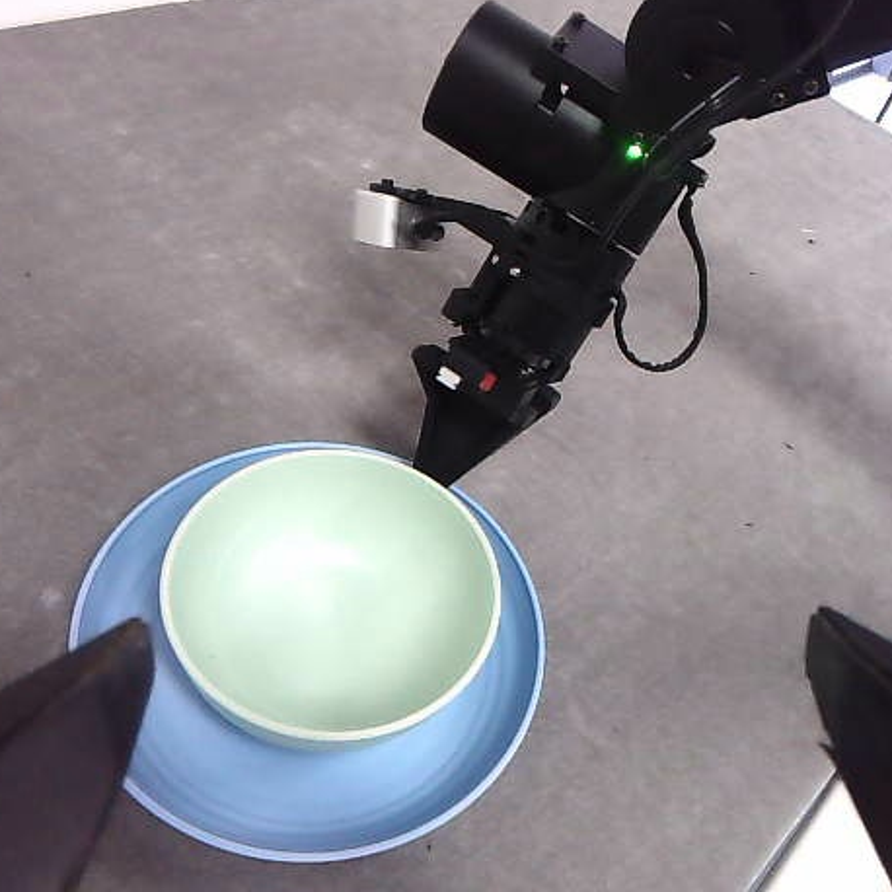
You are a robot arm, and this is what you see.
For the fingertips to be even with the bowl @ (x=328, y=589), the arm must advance 23.8cm.
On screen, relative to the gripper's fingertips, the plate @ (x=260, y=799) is lower.
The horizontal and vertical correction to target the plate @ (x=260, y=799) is 8.2cm to the left and 16.9cm down.
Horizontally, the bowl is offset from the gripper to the left.
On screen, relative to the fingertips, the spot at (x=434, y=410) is higher.
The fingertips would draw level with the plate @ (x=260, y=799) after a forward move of 15.0cm.
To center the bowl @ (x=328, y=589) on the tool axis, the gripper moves 7.0cm to the left and 13.5cm down.
